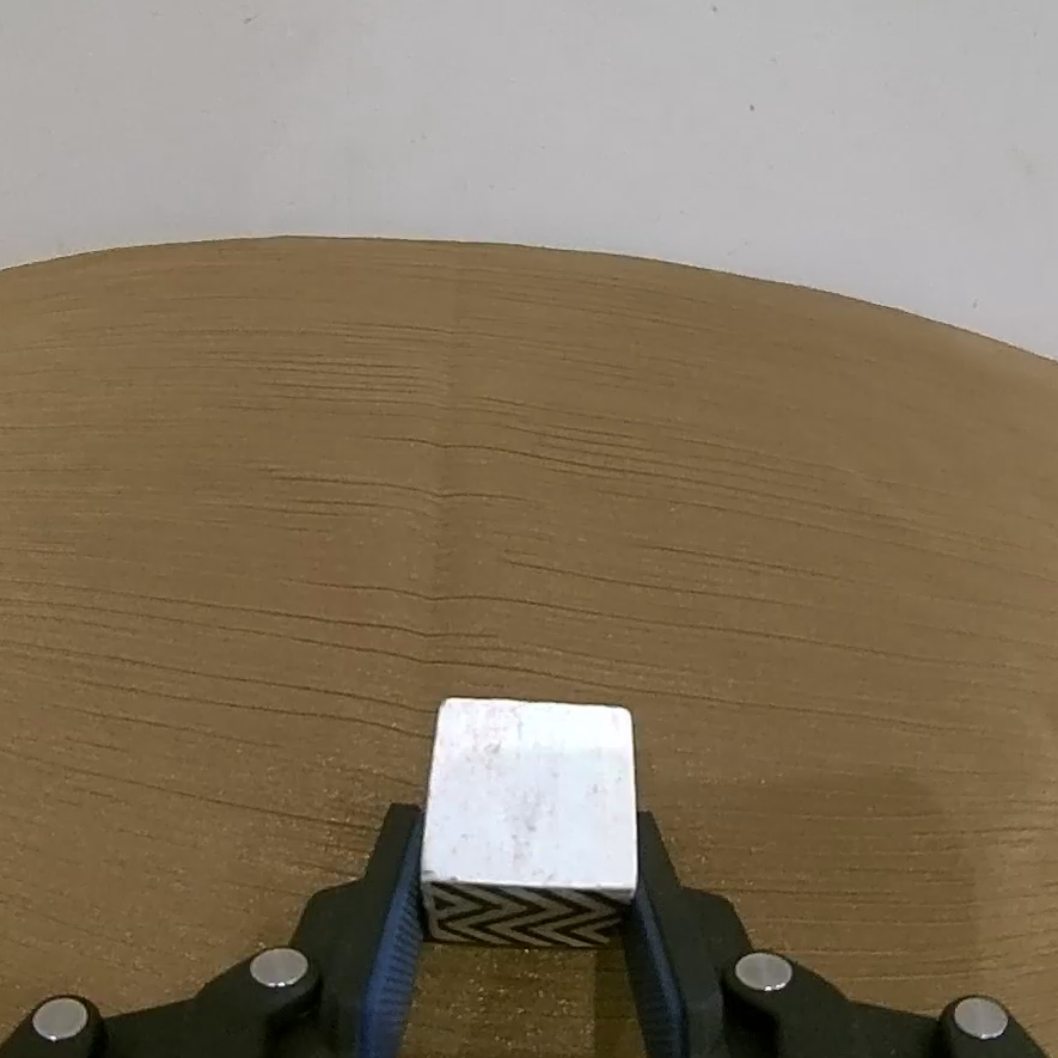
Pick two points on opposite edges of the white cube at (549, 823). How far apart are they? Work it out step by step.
Actual size: about 3.1 cm
Opposite edges: (423, 819), (637, 827)
Size in pixels = sqrt((637 - 423)^2 + (827 - 819)^2) = 214 px
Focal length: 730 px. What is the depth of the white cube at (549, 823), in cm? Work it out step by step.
Depth = focal length * actual size / size in pixels = 730 * 3.1 / 214 = 10.6 cm
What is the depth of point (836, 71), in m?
0.240
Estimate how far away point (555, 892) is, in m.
0.098
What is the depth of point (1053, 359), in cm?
33.4
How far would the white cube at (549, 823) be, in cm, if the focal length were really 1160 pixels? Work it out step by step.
Depth = focal length * actual size / size in pixels = 1160 * 3.1 / 214 = 16.8 cm
